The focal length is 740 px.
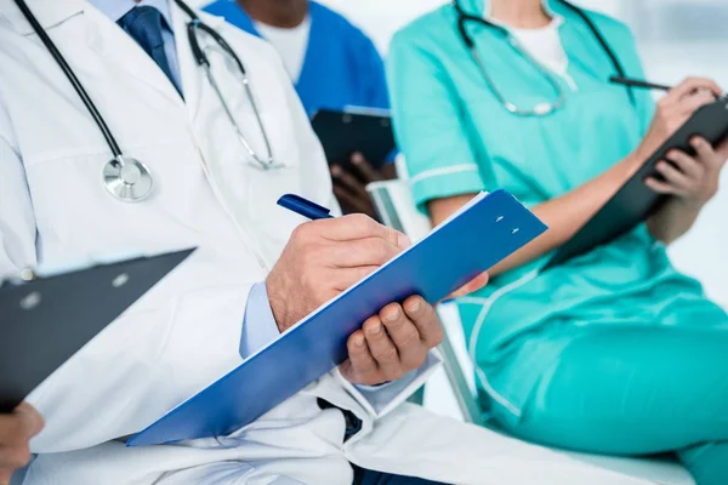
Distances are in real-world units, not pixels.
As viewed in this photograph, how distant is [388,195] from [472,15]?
1.09 feet

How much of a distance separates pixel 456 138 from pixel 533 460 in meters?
0.49

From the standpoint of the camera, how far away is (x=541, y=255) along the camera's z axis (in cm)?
106

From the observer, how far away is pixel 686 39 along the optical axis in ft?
9.58

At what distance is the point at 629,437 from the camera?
35.3 inches

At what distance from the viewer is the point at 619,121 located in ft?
3.77

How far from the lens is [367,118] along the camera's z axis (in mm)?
1402

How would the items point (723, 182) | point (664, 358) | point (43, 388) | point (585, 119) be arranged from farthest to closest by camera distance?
point (723, 182), point (585, 119), point (664, 358), point (43, 388)

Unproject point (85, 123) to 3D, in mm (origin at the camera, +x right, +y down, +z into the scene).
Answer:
(-287, -123, 762)

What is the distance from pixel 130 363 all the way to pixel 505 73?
0.76 m

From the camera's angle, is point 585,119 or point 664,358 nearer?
point 664,358

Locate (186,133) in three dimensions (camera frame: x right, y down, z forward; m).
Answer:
(-0.20, -0.12, 0.83)

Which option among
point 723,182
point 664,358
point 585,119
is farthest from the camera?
point 723,182

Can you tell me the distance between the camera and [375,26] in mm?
2754

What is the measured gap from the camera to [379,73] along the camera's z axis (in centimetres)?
191

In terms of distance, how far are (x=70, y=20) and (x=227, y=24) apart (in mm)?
255

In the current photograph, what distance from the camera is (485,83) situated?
1124 mm

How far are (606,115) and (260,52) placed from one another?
0.53m

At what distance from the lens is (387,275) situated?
58cm

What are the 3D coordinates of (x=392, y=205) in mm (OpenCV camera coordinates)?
(43, -56, 1128)

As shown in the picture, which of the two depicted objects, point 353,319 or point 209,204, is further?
point 209,204

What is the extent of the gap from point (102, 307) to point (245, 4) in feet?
5.05

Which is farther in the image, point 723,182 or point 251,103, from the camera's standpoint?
point 723,182
